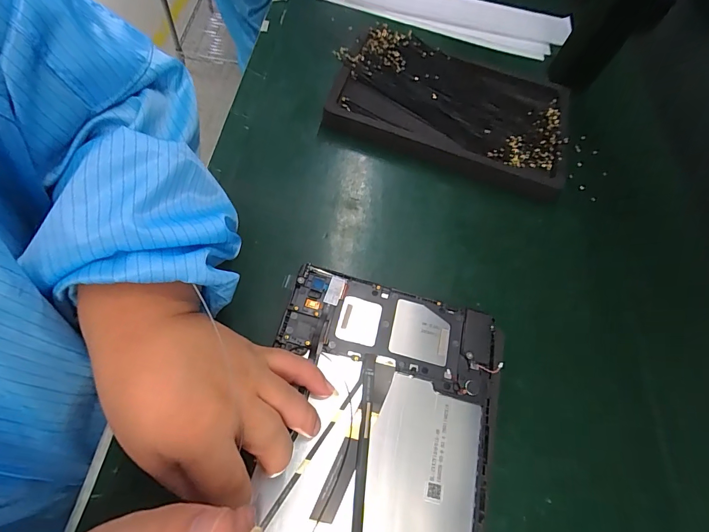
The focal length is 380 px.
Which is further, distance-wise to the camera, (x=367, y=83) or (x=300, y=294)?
(x=367, y=83)

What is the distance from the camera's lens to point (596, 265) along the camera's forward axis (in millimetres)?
348

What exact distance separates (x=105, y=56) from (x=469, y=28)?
1.401ft

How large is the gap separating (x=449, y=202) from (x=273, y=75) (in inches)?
9.00

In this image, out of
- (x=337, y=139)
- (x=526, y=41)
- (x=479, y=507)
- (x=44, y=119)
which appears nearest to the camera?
(x=44, y=119)

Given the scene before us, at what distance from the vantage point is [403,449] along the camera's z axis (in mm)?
235

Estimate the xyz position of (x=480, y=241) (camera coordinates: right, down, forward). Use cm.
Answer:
(11.6, -2.2, 34.6)

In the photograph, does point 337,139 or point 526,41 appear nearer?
point 337,139

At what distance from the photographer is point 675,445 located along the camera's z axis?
0.289 meters

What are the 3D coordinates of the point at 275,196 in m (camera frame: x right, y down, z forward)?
(-0.071, -0.063, 0.339)

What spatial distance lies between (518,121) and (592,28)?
13.0 centimetres

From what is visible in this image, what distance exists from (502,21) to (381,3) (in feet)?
0.504

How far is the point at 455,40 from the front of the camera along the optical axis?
1.540 ft

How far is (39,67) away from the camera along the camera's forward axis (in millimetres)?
175

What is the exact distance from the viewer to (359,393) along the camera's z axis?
0.246 m

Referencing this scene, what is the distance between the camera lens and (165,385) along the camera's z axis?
180 millimetres

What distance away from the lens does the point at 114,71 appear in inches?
7.87

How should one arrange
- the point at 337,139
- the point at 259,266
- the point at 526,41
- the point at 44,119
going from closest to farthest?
the point at 44,119 → the point at 259,266 → the point at 337,139 → the point at 526,41

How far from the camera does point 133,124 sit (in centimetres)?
21.2

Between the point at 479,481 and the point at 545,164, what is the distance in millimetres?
294

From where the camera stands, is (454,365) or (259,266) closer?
(454,365)

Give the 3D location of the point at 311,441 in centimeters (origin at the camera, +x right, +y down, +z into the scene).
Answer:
(-2.6, 10.7, 23.1)

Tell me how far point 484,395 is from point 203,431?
176 millimetres
